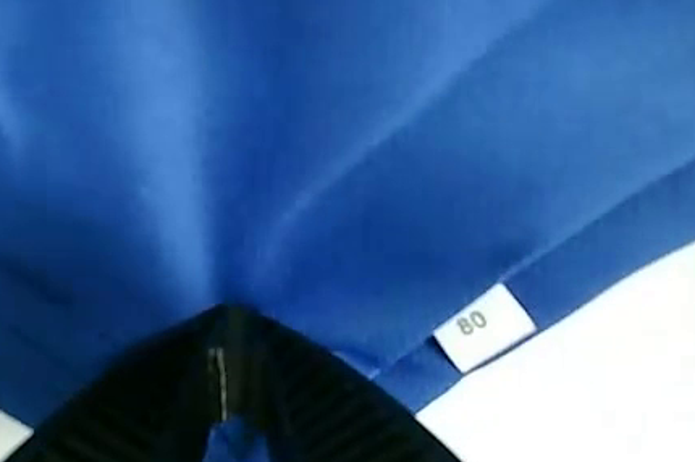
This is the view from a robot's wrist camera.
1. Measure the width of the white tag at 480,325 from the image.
about 16 mm
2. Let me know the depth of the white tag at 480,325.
about 130 mm
